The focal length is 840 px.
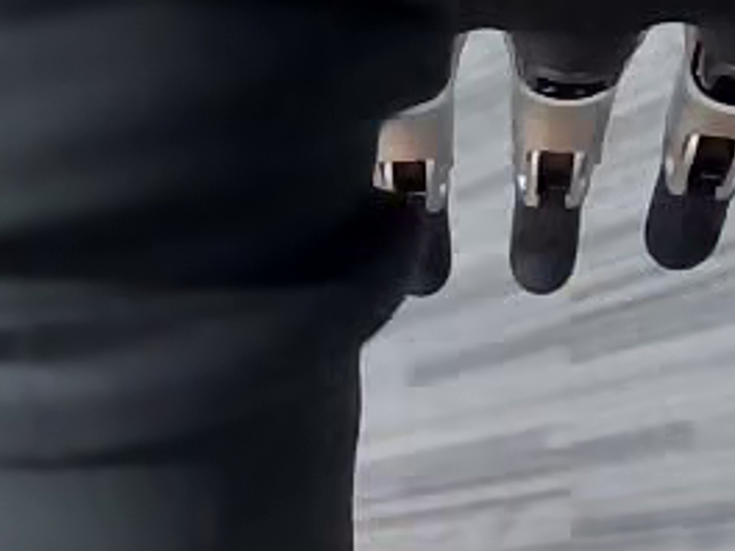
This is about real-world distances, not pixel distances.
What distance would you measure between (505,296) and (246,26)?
29.83 inches

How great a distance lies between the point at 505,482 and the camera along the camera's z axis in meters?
0.712

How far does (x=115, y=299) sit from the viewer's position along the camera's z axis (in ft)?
0.179

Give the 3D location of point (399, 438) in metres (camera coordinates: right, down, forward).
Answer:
(0.030, 0.160, 0.828)

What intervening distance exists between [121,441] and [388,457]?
0.794 metres

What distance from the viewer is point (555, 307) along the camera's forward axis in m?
0.748

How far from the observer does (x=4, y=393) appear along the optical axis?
0.183 feet

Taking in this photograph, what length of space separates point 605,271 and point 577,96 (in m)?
0.622

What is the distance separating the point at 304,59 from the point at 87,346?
22 mm

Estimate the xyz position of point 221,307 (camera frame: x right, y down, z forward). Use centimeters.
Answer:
(-0.9, 0.2, 5.6)

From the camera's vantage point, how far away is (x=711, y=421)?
0.601 metres

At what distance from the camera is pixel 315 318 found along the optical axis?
6.0 centimetres

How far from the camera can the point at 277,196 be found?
0.055m

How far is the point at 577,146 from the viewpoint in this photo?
14.3 cm

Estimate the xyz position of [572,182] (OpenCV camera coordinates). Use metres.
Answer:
(0.036, -0.016, 0.152)

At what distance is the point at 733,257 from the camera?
647 millimetres

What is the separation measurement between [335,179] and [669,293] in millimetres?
662
